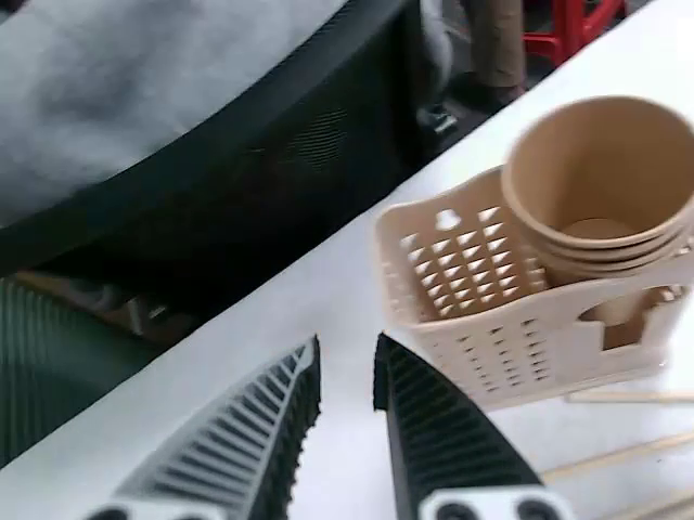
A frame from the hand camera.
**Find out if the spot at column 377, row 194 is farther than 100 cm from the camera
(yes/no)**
No

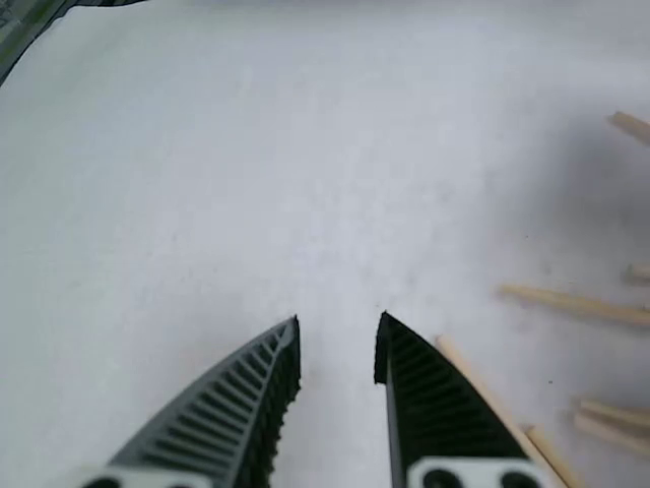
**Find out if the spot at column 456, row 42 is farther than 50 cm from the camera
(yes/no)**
No

